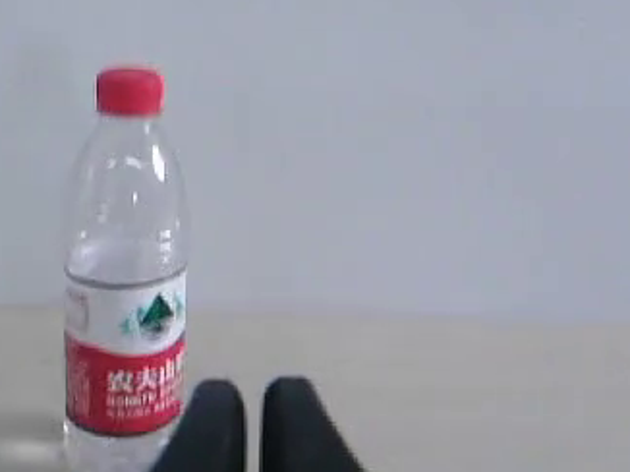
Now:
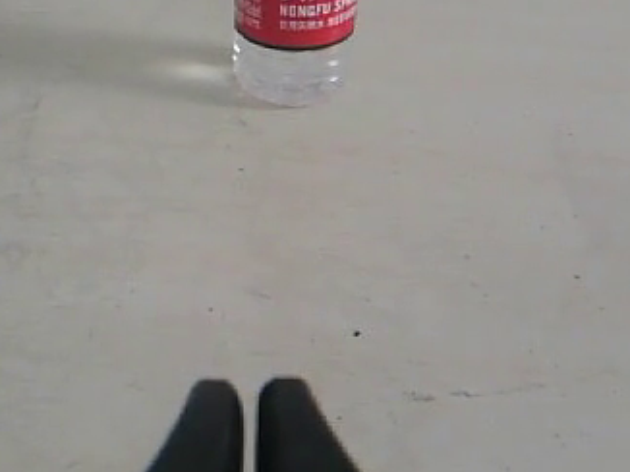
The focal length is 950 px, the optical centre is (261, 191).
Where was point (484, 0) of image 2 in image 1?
[301, 357]
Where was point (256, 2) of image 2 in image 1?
[84, 393]
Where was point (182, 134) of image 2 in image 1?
out of view
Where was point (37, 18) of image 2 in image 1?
out of view
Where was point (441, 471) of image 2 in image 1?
out of view
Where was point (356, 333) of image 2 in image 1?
out of view
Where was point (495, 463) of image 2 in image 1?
out of view
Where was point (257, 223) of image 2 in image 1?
out of view
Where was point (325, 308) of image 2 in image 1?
out of view
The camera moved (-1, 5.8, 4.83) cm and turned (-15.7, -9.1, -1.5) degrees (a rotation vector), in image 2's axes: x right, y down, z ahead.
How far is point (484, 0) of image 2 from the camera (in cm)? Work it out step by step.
Match in image 1: (301, 357)
Lens distortion: small
With the camera's turn undone = (301, 357) rotated by (15.7, 9.1, 1.5) degrees = (453, 98)
Disparity in y = 98 - 0 = 98 px
Pixels from centre = 98 - 191 = -93 px
Depth = (focal length * move down - pixels from centre * move ahead) / disparity = (950 * 5.8 - (-93) * 4.83) / 98 = (5510 - (-449.19)) / 98 = 5959.19 / 98 = 60.8 cm
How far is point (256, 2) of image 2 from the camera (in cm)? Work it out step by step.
Match in image 1: (84, 393)
Lens distortion: small
With the camera's turn undone = (84, 393) rotated by (15.7, 9.1, 1.5) degrees = (238, 125)
Disparity in y = 125 - 2 = 123 px
Pixels from centre = 125 - 191 = -66 px
Depth = (focal length * move down - pixels from centre * move ahead) / disparity = (950 * 5.8 - (-66) * 4.83) / 123 = (5510 - (-318.78)) / 123 = 5828.78 / 123 = 47.4 cm
